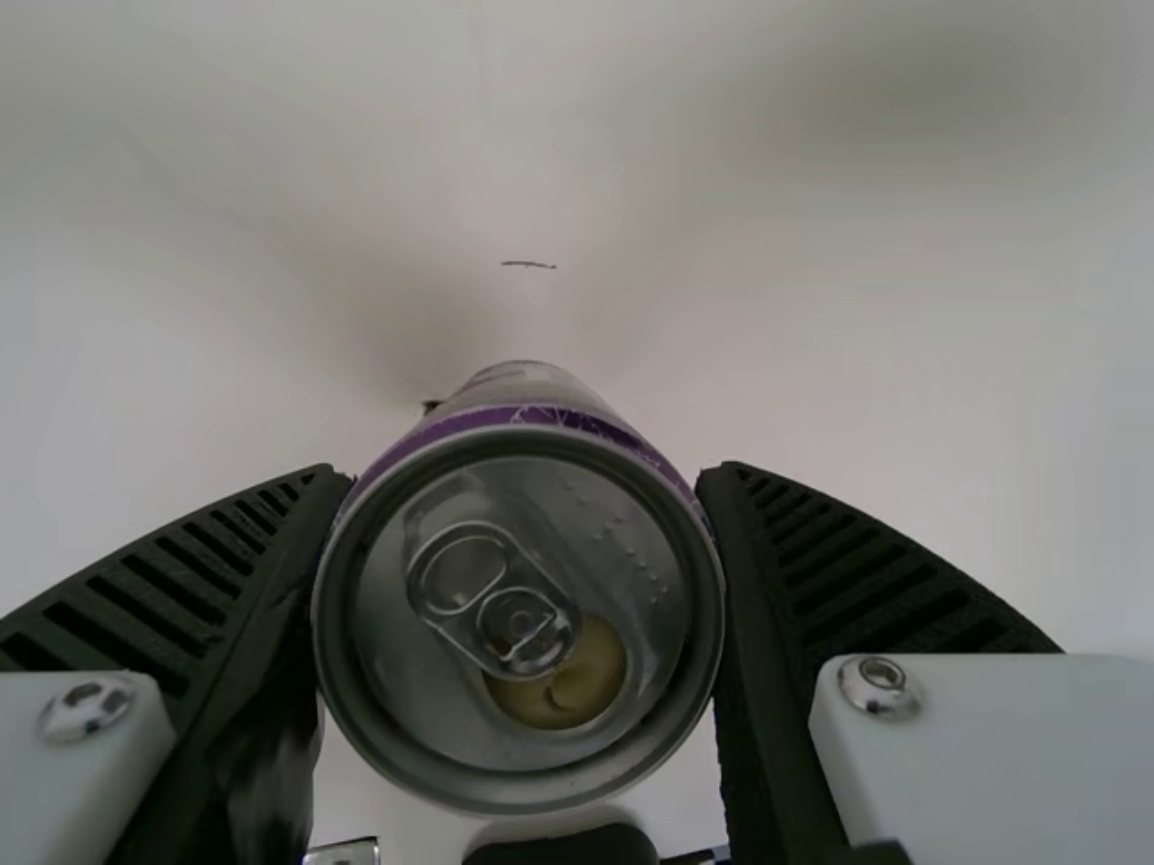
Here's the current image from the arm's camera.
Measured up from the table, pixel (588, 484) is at 21.3 cm.
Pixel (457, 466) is 21.2 cm above the table.
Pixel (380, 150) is 0.0 cm above the table.
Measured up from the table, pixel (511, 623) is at 21.5 cm.
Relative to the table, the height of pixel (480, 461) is 21.2 cm.
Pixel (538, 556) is 21.4 cm above the table.
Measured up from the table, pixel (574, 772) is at 21.3 cm.
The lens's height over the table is 30.8 cm.
